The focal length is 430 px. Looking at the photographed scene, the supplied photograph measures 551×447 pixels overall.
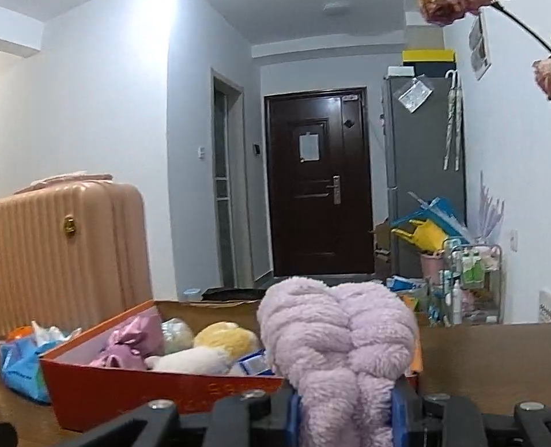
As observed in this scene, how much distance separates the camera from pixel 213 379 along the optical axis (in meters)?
0.28

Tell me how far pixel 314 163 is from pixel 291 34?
149.2cm

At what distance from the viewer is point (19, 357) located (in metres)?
0.44

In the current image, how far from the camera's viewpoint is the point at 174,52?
9.604 ft

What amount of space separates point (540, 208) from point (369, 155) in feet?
11.22

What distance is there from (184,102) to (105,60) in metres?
0.73

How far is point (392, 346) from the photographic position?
13.2 cm

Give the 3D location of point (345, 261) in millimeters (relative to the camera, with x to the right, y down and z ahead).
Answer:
(786, 431, 4784)

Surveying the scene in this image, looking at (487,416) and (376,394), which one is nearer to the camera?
(487,416)

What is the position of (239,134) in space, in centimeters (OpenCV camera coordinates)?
(-37.2, -88.7, 422.7)

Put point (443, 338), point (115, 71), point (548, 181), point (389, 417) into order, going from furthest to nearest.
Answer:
point (115, 71), point (548, 181), point (443, 338), point (389, 417)

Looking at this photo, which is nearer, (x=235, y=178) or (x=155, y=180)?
(x=155, y=180)

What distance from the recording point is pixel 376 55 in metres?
4.48

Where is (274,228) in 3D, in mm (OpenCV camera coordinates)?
(-17, 57, 4975)

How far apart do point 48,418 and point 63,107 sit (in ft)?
10.77

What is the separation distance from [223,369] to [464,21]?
106.58 inches

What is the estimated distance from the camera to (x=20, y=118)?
3.19 meters

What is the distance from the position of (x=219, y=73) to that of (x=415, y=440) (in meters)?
3.98

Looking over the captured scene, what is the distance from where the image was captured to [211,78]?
359.4 cm

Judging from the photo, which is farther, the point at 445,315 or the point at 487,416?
the point at 445,315

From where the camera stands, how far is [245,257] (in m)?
4.23

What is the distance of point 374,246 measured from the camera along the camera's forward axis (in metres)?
4.66

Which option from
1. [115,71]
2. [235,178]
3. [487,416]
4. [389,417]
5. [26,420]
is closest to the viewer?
[487,416]
